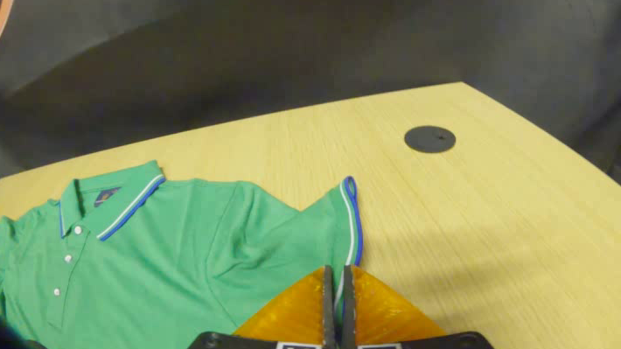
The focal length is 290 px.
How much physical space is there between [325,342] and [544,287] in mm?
152

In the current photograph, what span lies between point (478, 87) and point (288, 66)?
11.80 inches

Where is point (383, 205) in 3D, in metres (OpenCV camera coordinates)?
(0.057, 0.029, 0.214)

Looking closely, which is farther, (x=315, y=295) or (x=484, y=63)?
(x=484, y=63)

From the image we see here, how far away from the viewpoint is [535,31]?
0.260 m

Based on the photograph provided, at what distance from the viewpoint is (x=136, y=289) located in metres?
0.167

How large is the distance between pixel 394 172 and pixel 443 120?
0.127m

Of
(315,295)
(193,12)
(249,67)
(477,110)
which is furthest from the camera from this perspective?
(249,67)

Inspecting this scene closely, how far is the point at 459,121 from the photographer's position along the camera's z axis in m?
0.297

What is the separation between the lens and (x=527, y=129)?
0.256 metres

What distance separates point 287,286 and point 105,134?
0.456 meters

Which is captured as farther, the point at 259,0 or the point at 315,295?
the point at 259,0

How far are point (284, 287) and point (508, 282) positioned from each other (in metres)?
0.142

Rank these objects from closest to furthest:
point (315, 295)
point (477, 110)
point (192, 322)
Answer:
1. point (315, 295)
2. point (192, 322)
3. point (477, 110)

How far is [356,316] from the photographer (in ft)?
0.311

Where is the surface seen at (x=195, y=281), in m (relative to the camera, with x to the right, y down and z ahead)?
(-0.082, 0.086, 0.171)

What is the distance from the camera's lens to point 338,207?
0.207 metres

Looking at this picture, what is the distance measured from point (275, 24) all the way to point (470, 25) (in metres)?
0.274

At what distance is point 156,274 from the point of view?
0.179 meters

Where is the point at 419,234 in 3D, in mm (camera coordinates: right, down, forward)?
(76, 50, 184)

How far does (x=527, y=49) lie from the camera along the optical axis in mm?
285

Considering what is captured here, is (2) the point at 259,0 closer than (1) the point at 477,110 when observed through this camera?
Yes

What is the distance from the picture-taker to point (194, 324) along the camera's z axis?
0.466 ft
